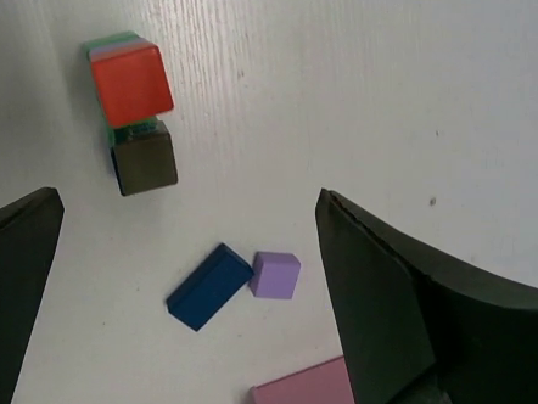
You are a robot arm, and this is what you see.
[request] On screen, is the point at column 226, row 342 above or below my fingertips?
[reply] below
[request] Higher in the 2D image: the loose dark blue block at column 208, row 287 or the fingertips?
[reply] the fingertips
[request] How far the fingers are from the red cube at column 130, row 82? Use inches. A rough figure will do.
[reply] 3
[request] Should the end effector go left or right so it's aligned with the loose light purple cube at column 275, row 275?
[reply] right
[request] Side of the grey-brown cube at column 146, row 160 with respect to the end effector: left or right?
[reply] left
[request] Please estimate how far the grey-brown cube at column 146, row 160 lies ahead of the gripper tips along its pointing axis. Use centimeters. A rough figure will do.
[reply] 7
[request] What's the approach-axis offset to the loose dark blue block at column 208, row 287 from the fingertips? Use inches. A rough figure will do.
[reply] 2
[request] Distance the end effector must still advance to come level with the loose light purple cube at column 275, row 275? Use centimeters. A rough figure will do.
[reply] 6
